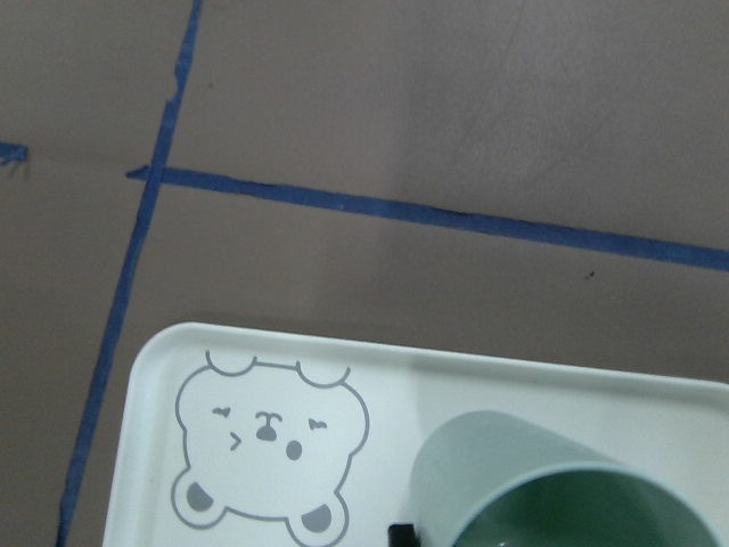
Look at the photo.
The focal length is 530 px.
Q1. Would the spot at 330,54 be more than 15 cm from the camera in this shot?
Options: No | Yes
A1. Yes

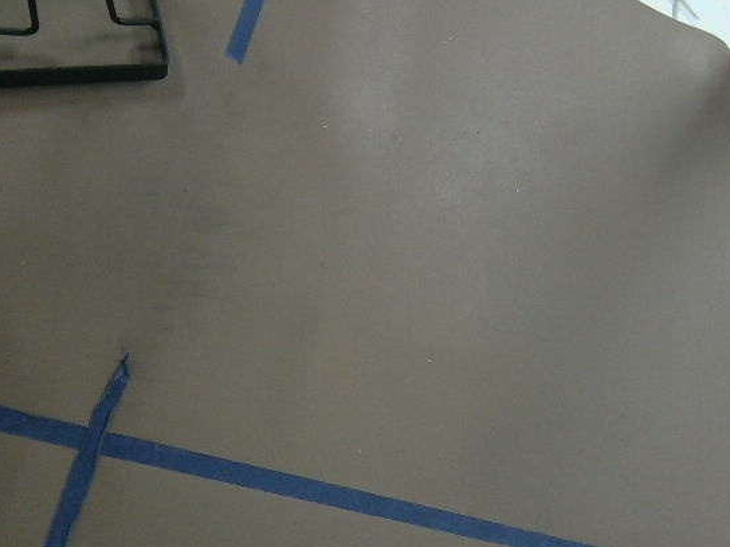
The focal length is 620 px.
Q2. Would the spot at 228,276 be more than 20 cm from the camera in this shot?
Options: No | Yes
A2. Yes

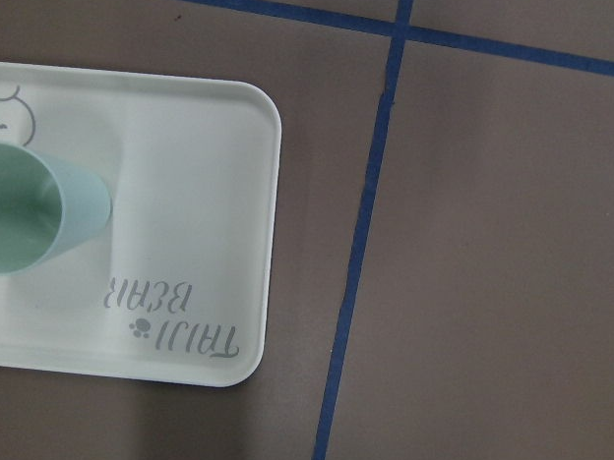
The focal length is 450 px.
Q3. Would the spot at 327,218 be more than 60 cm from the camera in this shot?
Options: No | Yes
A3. No

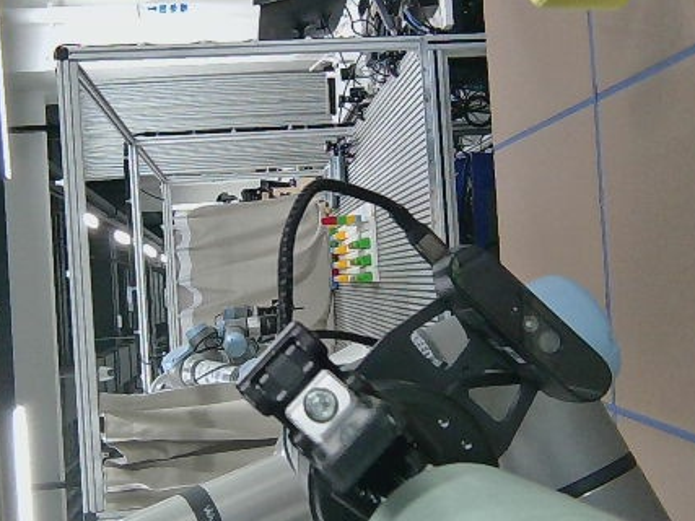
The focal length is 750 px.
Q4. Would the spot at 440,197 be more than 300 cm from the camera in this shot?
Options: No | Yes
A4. No

